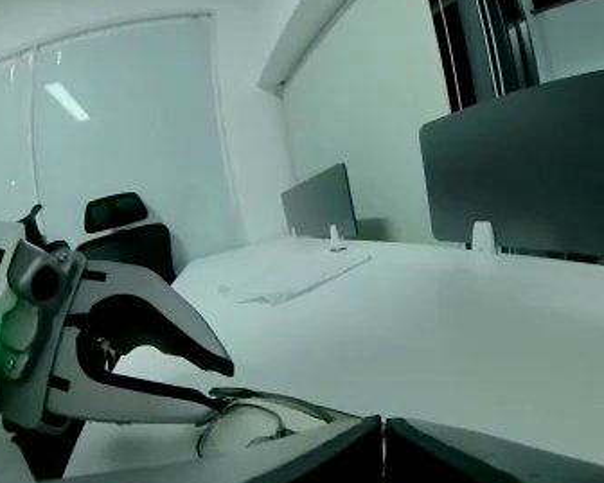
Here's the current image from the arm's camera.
Compute the depth of the spot at pixel (x=588, y=331) in camera coordinates.
Answer: 0.4 feet
Can you estimate how far the spot at pixel (x=223, y=210) is from the spot at pixel (x=157, y=228)?
Answer: 1.4 feet
Give me the range from the camera to the spot at pixel (x=157, y=228).
Answer: 5.2 feet
Does the spot at pixel (x=373, y=390) appear closer to the camera than the spot at pixel (x=331, y=153) in this picture? (yes/no)
Answer: yes
